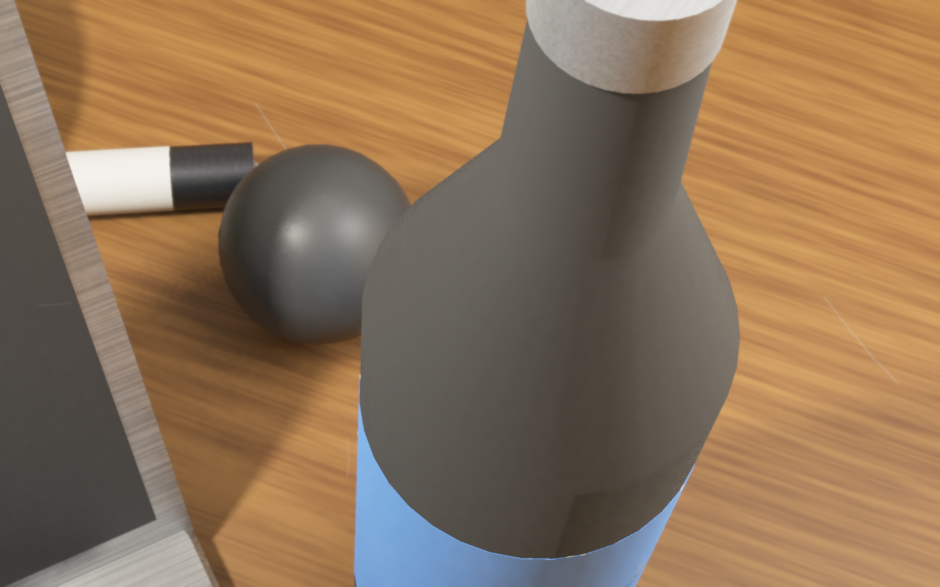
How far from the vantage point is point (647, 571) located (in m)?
0.505

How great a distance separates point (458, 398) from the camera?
1.008ft

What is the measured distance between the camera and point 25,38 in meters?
0.377

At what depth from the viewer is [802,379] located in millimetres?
540

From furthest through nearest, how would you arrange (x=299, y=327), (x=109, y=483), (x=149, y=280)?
(x=149, y=280), (x=299, y=327), (x=109, y=483)

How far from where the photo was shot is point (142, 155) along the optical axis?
0.539m

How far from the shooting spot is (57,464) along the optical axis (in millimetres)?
451

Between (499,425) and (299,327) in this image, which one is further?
(299,327)

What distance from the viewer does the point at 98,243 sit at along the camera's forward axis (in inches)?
21.48

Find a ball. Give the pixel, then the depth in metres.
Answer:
(307,240), 0.484 metres

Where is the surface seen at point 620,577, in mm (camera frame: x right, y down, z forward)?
(34, 65, 379)

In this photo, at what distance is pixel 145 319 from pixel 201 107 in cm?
8.4

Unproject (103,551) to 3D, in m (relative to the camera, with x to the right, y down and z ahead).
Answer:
(-0.105, 0.074, 0.478)

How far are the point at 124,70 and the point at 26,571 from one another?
191 mm

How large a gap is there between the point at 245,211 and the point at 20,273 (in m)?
0.096

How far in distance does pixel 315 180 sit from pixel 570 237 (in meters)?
0.225

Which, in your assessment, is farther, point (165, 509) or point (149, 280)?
point (149, 280)

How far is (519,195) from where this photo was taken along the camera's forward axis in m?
0.275
